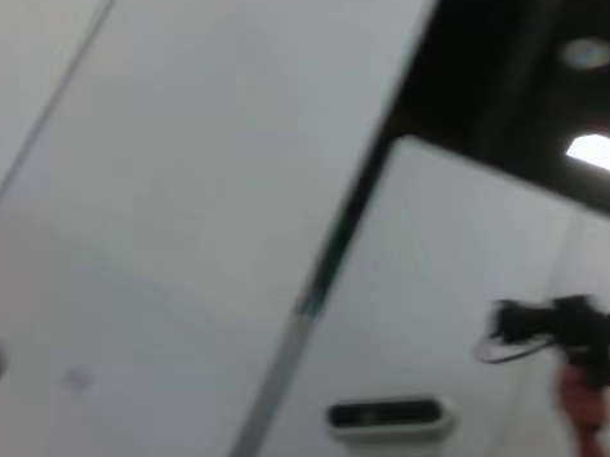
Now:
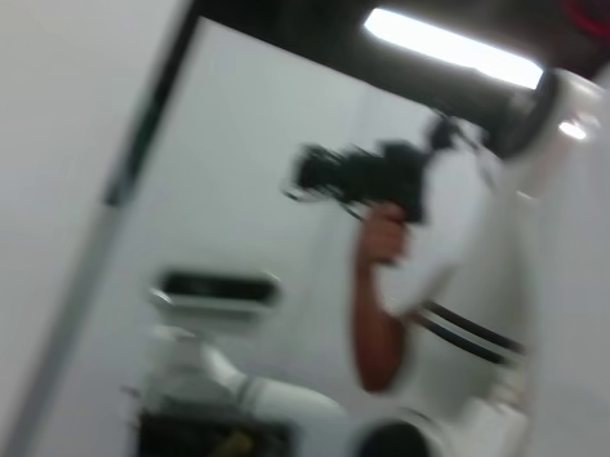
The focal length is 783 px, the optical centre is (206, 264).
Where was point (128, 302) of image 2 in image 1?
[313, 412]
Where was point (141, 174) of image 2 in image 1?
[332, 286]
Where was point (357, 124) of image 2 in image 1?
[563, 245]
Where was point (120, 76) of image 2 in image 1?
[323, 189]
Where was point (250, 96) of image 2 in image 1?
[447, 214]
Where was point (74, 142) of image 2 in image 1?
[276, 249]
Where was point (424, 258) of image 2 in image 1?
out of view
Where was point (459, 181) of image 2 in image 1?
out of view
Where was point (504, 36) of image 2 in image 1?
out of view
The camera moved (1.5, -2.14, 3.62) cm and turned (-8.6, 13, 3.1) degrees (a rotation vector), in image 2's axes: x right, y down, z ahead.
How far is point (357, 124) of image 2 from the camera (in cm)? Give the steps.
Same point in image 1: (563, 245)
Lens distortion: small
With the camera's turn undone = (563, 245) rotated by (8.6, -13, -3.1) degrees = (365, 118)
Parallax in x = 365 − 357 = 8 px, too small to triangulate
Depth by eye ≈ 157.9 cm
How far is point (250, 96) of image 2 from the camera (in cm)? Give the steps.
Same point in image 1: (447, 214)
Lens distortion: small
With the camera's turn undone = (447, 214) rotated by (8.6, -13, -3.1) degrees = (259, 90)
Parallax in x = 259 − 250 = 9 px, too small to triangulate
Depth by eye ≈ 154.7 cm
